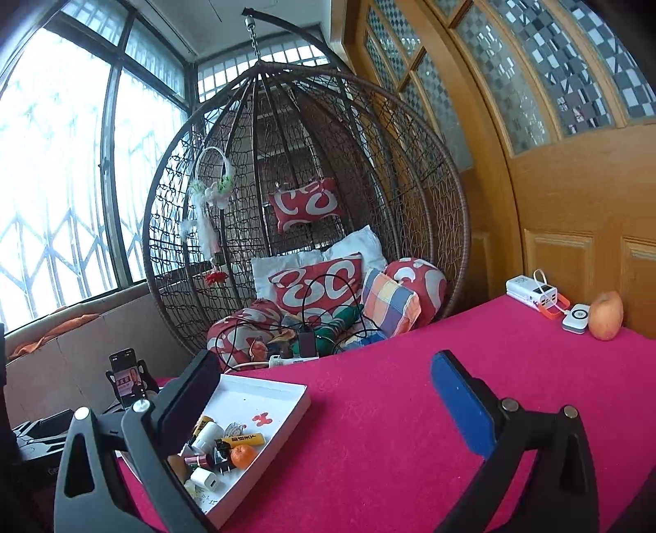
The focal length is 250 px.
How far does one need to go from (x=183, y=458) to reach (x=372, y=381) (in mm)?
354

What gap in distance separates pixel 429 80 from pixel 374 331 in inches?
34.83

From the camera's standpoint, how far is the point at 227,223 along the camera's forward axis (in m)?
1.029

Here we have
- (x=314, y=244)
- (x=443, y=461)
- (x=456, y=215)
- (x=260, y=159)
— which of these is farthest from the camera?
(x=314, y=244)

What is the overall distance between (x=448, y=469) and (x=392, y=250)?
88.9 centimetres

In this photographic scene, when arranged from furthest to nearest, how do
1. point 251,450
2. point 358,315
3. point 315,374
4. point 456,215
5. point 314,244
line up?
1. point 314,244
2. point 358,315
3. point 456,215
4. point 315,374
5. point 251,450

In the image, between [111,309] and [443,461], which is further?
[111,309]

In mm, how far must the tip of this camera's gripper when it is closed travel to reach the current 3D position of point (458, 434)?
268

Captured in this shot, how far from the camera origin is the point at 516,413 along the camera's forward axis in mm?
56

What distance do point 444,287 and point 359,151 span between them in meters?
0.656

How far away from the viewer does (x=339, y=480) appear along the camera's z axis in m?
0.236

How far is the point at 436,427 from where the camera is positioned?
0.276 metres

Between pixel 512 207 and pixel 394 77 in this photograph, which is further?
pixel 394 77

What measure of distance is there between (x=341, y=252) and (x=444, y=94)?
765 mm

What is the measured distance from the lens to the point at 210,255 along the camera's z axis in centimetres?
76.5

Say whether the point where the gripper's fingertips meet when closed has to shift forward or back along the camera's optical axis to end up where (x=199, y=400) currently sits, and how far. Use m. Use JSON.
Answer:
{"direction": "back", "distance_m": 0.047}

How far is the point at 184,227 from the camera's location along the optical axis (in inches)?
30.79

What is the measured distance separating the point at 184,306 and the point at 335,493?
0.708 meters

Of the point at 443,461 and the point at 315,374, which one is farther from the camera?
the point at 315,374

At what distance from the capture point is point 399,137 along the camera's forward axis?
765mm

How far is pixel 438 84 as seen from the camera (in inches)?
23.83

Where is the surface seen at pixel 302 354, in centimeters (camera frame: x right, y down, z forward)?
(-5.6, 19.0, 59.2)

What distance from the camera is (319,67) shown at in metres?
1.455

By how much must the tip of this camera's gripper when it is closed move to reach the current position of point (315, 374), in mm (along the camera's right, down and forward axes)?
(-22, 170, 372)

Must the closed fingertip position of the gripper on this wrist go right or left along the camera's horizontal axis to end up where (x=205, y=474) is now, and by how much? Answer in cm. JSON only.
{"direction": "left", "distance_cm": 15.6}

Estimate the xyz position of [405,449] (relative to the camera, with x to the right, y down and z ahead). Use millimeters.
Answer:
(103, 223, 258)

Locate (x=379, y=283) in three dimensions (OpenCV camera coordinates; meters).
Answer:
(0.162, 0.022, 0.756)
